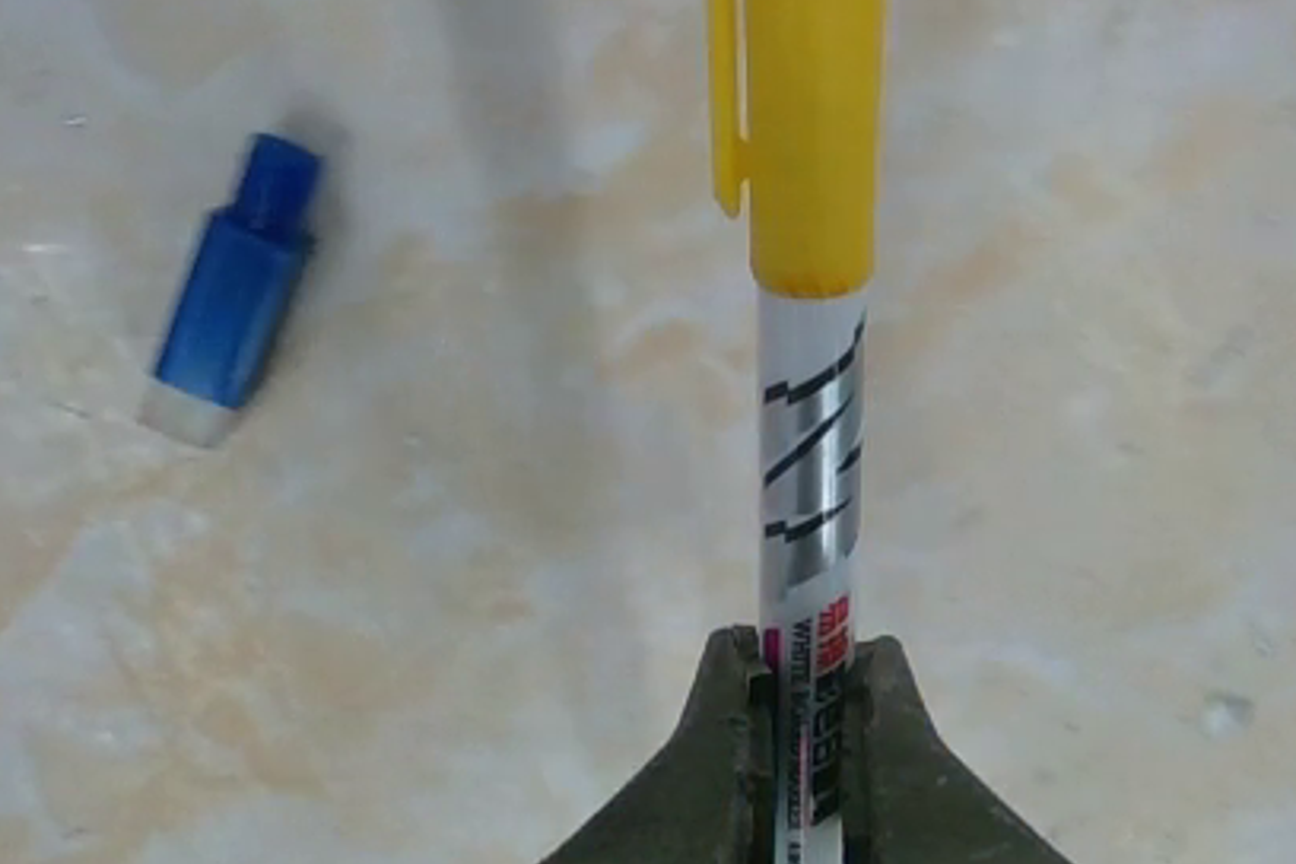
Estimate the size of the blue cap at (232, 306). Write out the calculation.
True size ~ 3.4 cm
Opposite edges: (198, 398), (292, 145)
Apparent size = sqrt((292 - 198)**2 + (398 - 145)**2) = 270 px
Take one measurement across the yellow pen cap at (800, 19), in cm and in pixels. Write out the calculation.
True size ~ 1.4 cm
Opposite edges: (708, 16), (883, 23)
Apparent size = sqrt((883 - 708)**2 + (23 - 16)**2) = 175 px
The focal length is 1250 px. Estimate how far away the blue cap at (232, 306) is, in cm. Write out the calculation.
Depth = focal length * true size / apparent size = 1250 * 3.4 / 270 = 15.7 cm
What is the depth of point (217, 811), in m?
0.19
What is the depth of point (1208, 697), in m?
0.21
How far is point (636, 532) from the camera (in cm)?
18.5
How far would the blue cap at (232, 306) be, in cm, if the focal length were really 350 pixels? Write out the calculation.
Depth = focal length * true size / apparent size = 350 * 3.4 / 270 = 4.4 cm
